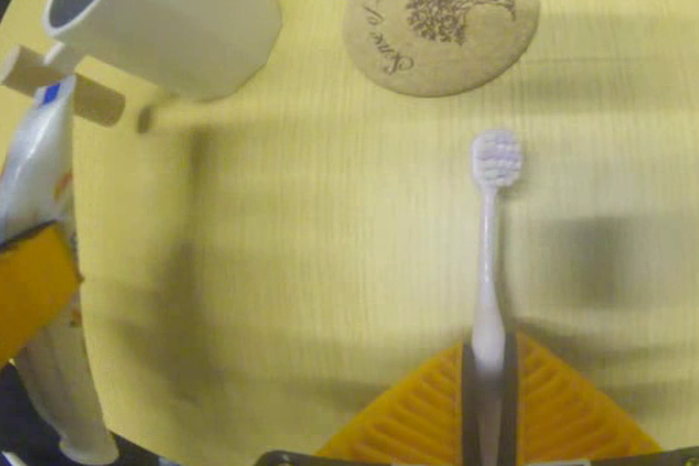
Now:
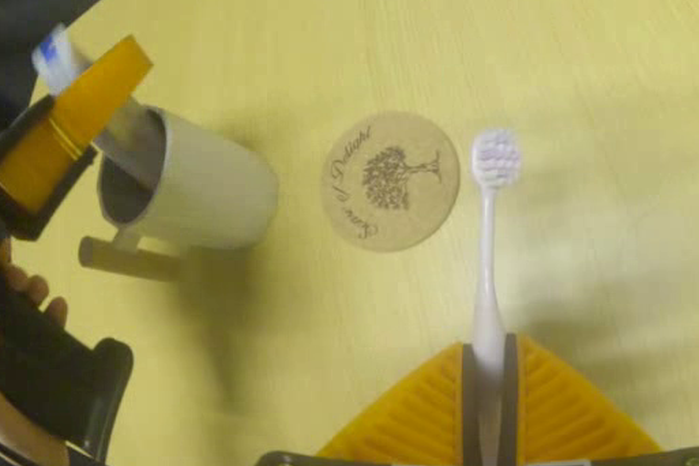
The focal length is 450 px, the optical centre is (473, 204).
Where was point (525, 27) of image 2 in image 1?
out of view
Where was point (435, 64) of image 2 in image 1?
out of view
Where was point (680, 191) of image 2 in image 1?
out of view
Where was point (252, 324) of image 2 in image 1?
[208, 176]
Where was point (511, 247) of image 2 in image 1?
[589, 116]
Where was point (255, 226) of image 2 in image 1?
[249, 47]
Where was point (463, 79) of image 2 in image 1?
out of view
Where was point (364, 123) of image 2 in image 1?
out of view
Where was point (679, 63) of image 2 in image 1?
out of view
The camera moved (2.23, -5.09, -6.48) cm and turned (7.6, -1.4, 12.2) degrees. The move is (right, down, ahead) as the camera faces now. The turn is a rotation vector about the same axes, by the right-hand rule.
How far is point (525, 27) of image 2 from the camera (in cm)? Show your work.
In image 1: out of view, so can't triangulate
Depth by eye ≈ 26.9 cm
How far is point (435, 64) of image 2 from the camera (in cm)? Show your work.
In image 1: out of view, so can't triangulate
Depth by eye ≈ 27.3 cm
